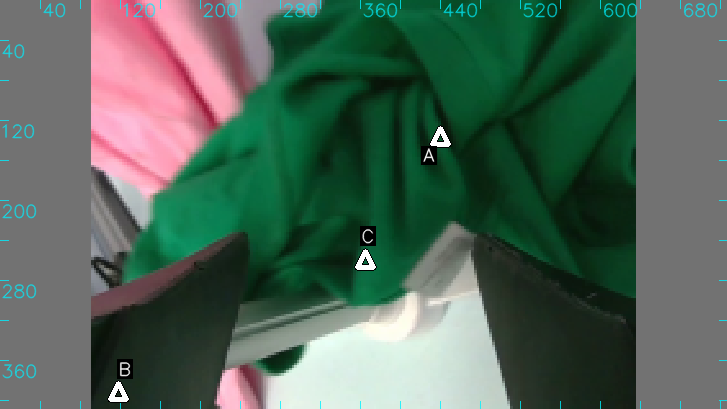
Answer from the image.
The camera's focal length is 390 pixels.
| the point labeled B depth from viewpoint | 7.3 cm. |
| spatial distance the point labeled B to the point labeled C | 8.7 cm. |
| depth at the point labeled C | 14.4 cm. |
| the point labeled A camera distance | 14.8 cm. |
